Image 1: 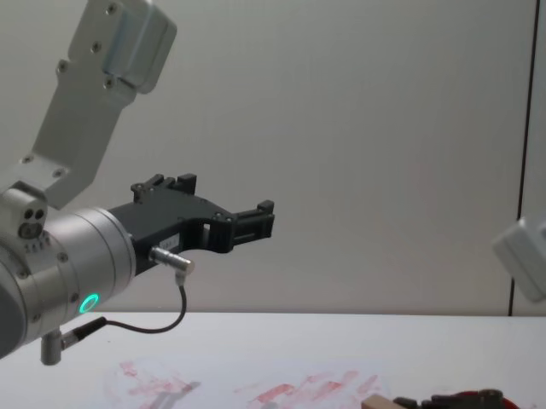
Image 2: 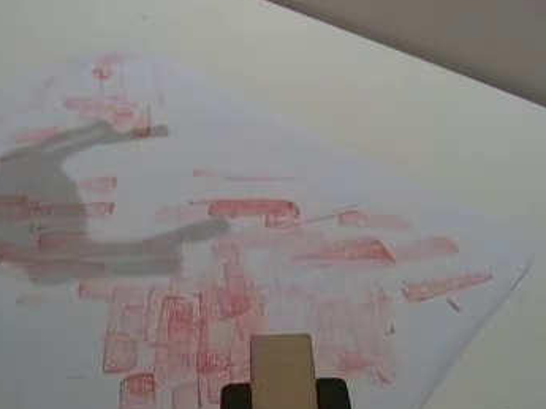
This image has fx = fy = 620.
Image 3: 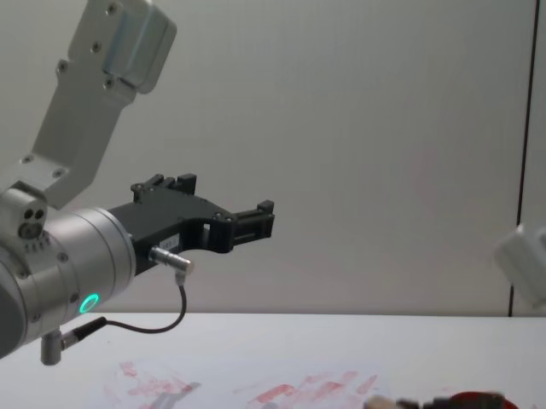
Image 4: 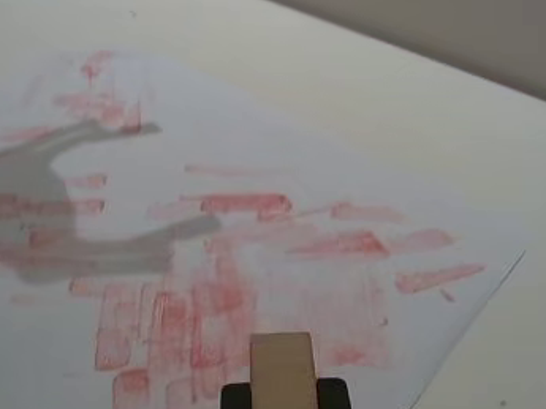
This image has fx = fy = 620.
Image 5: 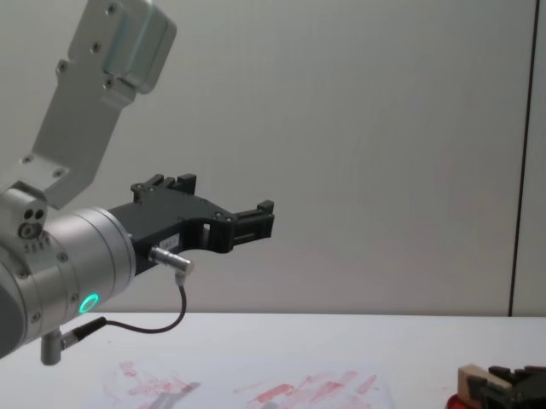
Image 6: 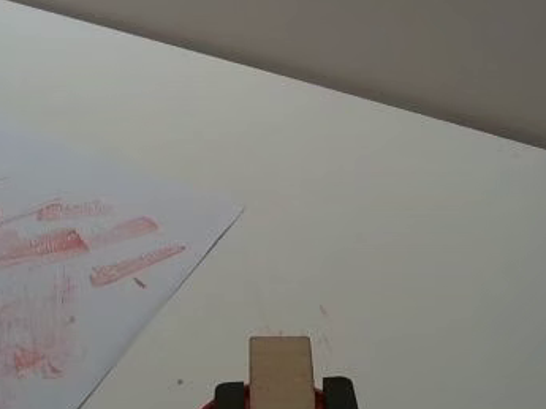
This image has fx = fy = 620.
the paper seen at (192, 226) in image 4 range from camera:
0.263 meters.
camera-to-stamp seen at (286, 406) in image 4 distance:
0.151 meters.
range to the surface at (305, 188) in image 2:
0.292 meters.
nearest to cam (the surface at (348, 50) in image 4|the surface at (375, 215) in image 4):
The surface at (375, 215) in image 4.
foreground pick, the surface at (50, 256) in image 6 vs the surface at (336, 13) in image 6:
The surface at (50, 256) in image 6.
